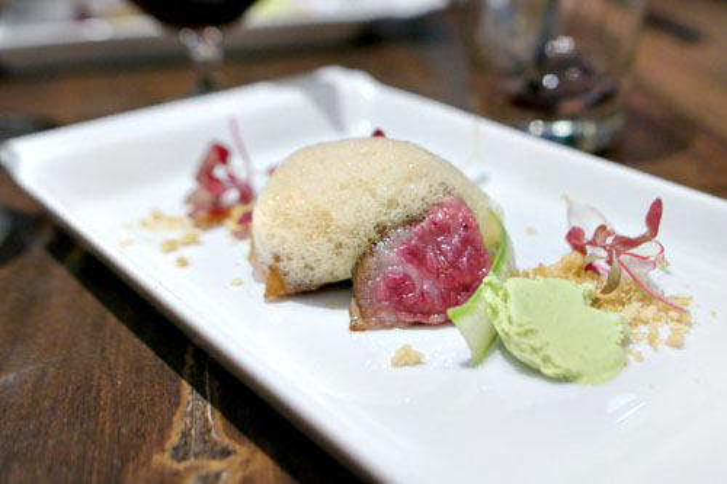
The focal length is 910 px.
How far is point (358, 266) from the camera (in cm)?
29.2
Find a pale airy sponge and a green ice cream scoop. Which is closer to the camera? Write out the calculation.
Pale airy sponge: at (351, 205), depth ≈ 29.3 cm
Green ice cream scoop: at (557, 327), depth ≈ 25.9 cm
Compare the depths: 25.9 < 29.3
Answer: green ice cream scoop
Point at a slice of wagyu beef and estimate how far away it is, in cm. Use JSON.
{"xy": [420, 269], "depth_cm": 28.7}
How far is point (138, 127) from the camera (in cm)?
39.8
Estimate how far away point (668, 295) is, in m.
0.28
